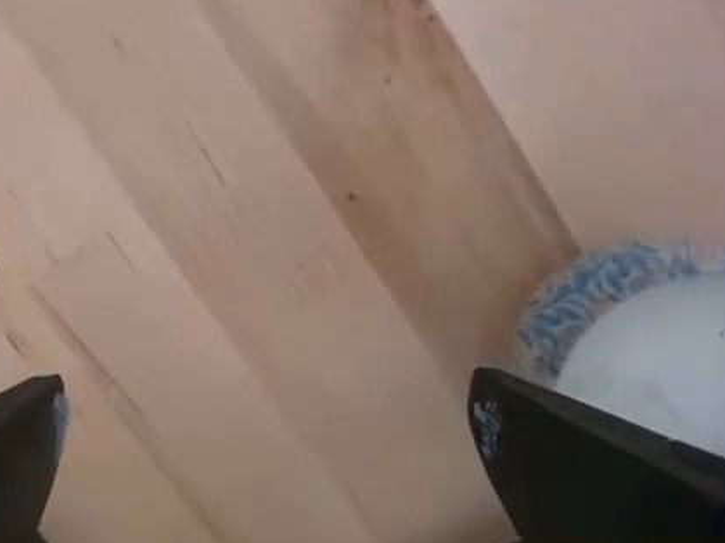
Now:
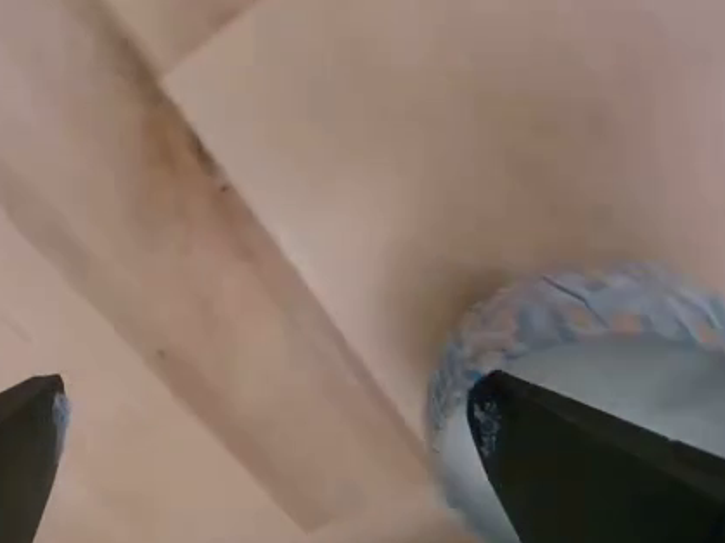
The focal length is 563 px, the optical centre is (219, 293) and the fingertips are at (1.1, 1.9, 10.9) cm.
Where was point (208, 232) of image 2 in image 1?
[410, 63]
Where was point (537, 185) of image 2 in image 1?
out of view
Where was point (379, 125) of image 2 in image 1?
out of view
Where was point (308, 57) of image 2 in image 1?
out of view
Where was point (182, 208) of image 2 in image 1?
[389, 41]
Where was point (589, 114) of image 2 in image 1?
out of view
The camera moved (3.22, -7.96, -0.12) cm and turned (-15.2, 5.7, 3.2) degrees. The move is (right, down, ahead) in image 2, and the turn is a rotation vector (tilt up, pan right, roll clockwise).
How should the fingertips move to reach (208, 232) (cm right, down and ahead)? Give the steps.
In image 1: (410, 63)
Lens distortion: small
Without the rotation = (410, 63) rotated by (15.2, -5.7, -3.2) degrees = (356, -138)
Parallax in y = -138 - 232 = -370 px
Pixels from centre = -138 - 293 = -431 px
Depth = (focal length · move down - pixels from centre · move ahead) / parallax = (563 · (-7.96) - (-431) · (-0.12)) / (-370) = (-4481.48 - 51.72) / (-370) = -4533.2 / (-370) = 12.3 cm
Right of the camera = (x - centre x) · depth / focal length = (208 - 219) · 12.3 / 563 = -0.2 cm
Down from the camera = (y - centre y) · depth / focal length = (232 - 293) · 12.3 / 563 = -1.3 cm
Offset = (right, down, depth) - fingertips = (-0.2, -1.3, 12.3) - (1.1, 1.9, 10.9) = (-1.3, -3.2, 1.4) cm
Between the fingers? no
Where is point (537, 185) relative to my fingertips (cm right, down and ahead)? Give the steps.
In image 1: out of view, so can't triangulate
Depth ≈ 11.0 cm
Right of the camera = (x - centre x) · depth / focal length = (537 - 219) · 11.0 / 563 = 6.2 cm
Down from the camera = (y - centre y) · depth / focal length = (185 - 293) · 11.0 / 563 = -2.1 cm
Offset = (right, down, depth) - fingertips = (6.2, -2.1, 11.0) - (1.1, 1.9, 10.9) = (5.1, -4.0, 0.1) cm
Between the fingers? no
